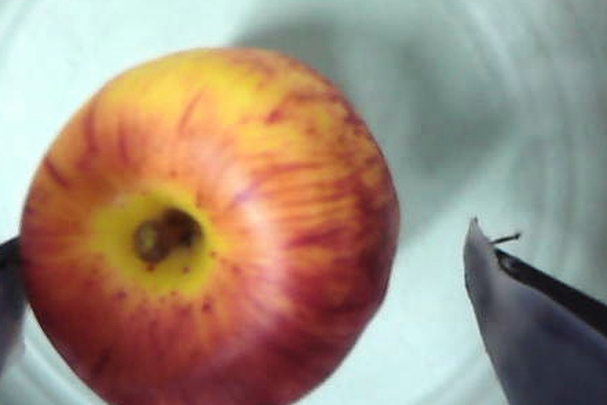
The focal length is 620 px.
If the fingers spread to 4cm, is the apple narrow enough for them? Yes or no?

no

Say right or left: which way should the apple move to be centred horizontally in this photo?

right

